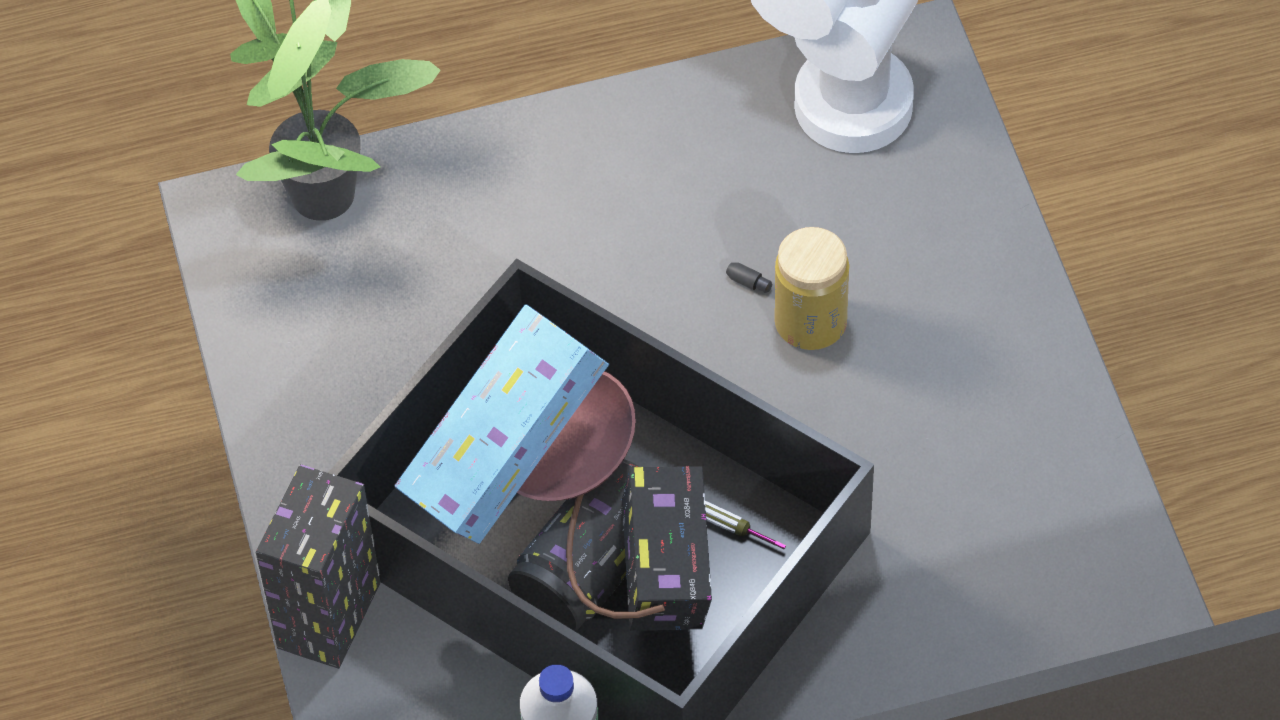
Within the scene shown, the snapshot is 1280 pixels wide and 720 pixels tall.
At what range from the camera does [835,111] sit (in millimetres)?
3575

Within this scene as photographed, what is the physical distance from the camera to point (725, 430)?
3358mm

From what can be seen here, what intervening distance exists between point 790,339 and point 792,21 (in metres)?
0.303

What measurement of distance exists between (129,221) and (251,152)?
173 millimetres

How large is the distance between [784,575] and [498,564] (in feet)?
0.977

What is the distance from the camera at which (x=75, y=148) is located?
173.70 inches

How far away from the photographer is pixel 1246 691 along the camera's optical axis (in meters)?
2.939

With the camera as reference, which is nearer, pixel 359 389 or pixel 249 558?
pixel 359 389

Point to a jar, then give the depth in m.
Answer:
(589, 555), 3.245 m

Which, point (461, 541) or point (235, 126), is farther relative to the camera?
point (235, 126)

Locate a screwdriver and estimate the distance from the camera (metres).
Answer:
(734, 523), 3.336 metres

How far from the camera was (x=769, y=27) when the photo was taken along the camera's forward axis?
4488 mm

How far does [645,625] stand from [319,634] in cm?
29.3

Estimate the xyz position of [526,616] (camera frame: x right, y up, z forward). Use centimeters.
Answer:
(-10.0, -22.5, 318.1)

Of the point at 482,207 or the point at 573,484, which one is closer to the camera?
the point at 573,484

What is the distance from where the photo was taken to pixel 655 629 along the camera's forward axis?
3.219m

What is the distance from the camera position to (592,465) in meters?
3.287

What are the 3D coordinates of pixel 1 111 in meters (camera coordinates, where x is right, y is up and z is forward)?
(-0.785, 0.305, 4.446)

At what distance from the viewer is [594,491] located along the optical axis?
129.08 inches
